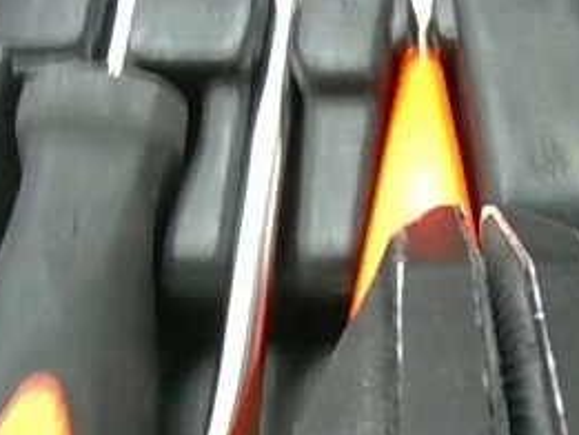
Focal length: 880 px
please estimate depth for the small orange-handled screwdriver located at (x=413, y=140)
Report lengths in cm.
Roughly 11 centimetres.
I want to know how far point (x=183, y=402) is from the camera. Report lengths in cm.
Roughly 10 centimetres.
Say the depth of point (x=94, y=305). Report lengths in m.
Roughly 0.10 metres.
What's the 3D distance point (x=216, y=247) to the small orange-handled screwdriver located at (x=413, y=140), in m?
Roughly 0.03 metres.
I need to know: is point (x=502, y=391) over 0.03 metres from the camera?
Yes.
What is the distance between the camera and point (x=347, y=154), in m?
Roughly 0.11 metres.
